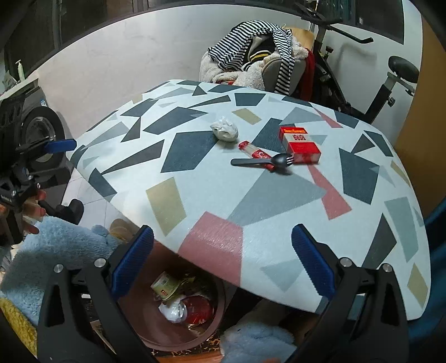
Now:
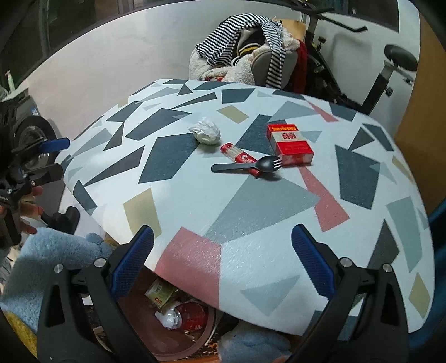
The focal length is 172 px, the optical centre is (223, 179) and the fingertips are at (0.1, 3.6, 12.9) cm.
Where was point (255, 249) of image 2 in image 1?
[272, 232]
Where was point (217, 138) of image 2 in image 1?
[236, 135]
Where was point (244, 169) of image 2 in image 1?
[261, 164]
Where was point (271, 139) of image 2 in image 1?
[283, 139]
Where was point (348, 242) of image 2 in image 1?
[351, 230]
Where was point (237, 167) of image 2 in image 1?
[254, 162]
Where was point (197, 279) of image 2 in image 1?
[220, 258]
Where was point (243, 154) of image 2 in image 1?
[259, 151]
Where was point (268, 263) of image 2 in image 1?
[284, 243]
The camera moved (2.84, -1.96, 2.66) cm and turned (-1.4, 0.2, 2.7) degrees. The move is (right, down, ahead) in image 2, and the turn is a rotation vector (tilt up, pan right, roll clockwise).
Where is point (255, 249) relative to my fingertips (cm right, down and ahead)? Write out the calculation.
In image 1: (272, 232)
Lens distortion: too large to triangulate
Estimated depth ~ 17.6 cm
Right of the camera ~ 3.5 cm
Down from the camera ~ 7.8 cm
Offset = (right, down, depth) - fingertips = (3.5, 7.8, 17.6) - (0.1, 3.6, 12.9) = (3.4, 4.2, 4.7) cm
Between the fingers? no
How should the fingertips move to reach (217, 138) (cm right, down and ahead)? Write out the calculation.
In image 1: (236, 135)
Lens distortion: small
Without the rotation = (236, 135) rotated by (1.4, -0.2, -2.7) degrees = (233, 130)
Parallax in x = 233 - 217 = 16 px
Pixels from centre = 233 - 223 = 10 px
Depth = (focal length * move right - pixels from centre * move ahead) / parallax = (172 * 2.84 - 10 * 2.66) / 16 = (488.48 - 26.6) / 16 = 461.88 / 16 = 28.9 cm
Right of the camera ~ -0.9 cm
Down from the camera ~ -7.0 cm
Offset = (right, down, depth) - fingertips = (-0.9, -7.0, 28.9) - (0.1, 3.6, 12.9) = (-1.0, -10.6, 16.0) cm
Between the fingers? no
